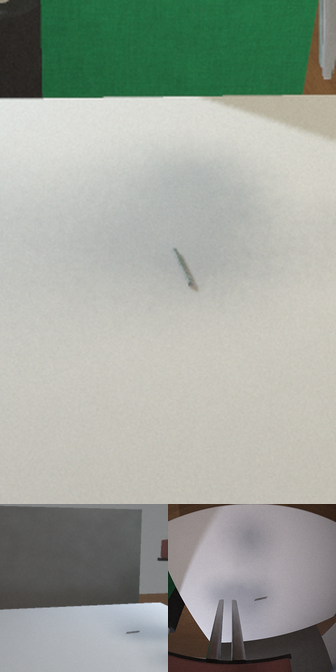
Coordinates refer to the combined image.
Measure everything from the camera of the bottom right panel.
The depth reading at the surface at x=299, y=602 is 32.7cm.
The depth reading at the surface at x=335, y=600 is 40.7cm.
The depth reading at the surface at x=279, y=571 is 23.4cm.
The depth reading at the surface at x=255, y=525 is 16.1cm.
